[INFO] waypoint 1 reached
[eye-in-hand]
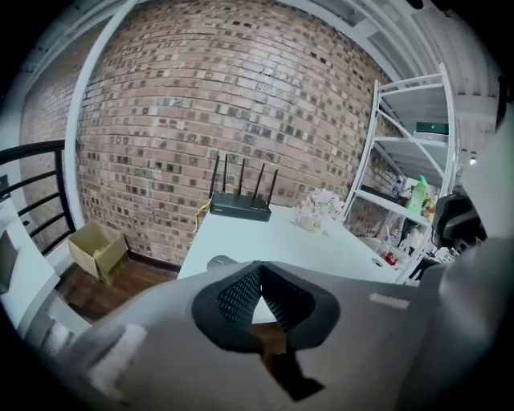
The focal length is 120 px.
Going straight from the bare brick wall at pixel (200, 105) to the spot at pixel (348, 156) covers 1.00 metres.
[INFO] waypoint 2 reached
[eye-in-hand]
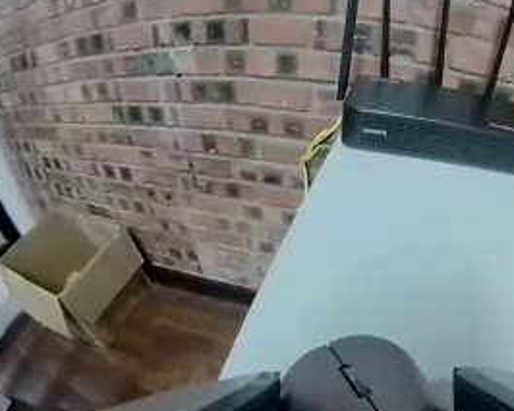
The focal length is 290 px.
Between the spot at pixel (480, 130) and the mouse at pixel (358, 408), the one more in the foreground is the mouse at pixel (358, 408).
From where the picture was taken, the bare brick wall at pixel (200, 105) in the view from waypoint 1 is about 0.50 metres away.
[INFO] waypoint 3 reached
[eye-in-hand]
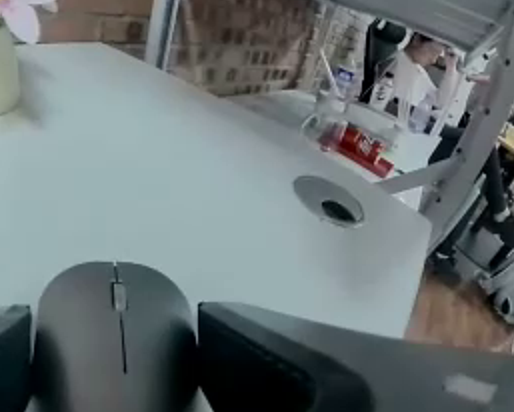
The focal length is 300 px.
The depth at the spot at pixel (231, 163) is 0.26 metres.
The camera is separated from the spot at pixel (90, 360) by 0.08 metres.
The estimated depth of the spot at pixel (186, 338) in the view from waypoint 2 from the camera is 0.98 metres.
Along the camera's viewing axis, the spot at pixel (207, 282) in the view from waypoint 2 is 1.07 metres out.
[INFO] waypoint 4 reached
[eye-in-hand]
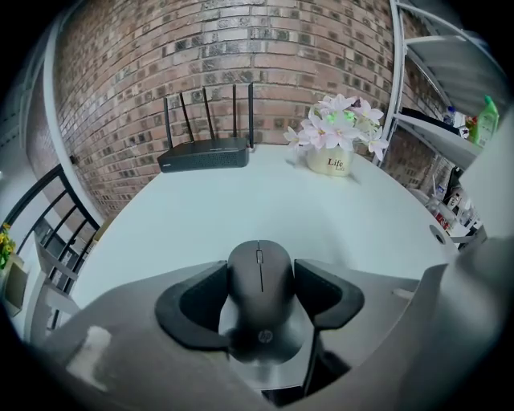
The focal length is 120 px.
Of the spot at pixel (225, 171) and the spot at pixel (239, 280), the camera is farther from the spot at pixel (225, 171).
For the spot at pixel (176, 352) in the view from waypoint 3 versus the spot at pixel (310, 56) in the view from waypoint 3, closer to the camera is the spot at pixel (176, 352) in the view from waypoint 3.
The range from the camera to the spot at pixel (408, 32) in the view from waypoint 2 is 0.40 metres.
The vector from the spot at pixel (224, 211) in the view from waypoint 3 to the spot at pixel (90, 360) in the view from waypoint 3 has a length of 0.14 metres.
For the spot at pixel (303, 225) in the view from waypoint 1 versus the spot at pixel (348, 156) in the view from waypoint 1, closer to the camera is the spot at pixel (303, 225) in the view from waypoint 1.
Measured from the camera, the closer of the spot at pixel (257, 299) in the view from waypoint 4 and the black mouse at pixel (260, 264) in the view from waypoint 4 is the spot at pixel (257, 299) in the view from waypoint 4.
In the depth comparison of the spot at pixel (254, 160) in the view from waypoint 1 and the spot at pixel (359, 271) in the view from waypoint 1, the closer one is the spot at pixel (359, 271) in the view from waypoint 1.
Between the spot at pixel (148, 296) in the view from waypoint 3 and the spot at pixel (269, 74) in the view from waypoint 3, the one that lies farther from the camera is the spot at pixel (269, 74) in the view from waypoint 3.
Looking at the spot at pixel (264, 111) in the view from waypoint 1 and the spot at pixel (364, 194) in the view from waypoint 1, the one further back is the spot at pixel (364, 194) in the view from waypoint 1.
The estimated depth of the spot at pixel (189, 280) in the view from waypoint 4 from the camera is 0.07 metres.
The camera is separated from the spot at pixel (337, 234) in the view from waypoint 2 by 0.20 metres.
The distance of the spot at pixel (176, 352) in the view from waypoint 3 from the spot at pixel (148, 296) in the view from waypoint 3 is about 0.02 metres.
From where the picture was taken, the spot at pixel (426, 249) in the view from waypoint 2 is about 0.17 metres away.
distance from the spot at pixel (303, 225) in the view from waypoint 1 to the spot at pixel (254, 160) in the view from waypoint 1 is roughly 0.42 metres
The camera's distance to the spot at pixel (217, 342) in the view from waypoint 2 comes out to 0.96 metres.
